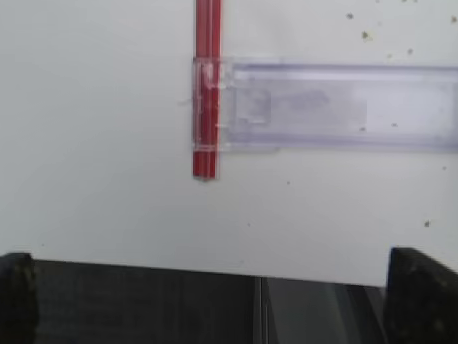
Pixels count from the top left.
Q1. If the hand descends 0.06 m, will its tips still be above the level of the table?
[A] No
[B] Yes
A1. [B] Yes

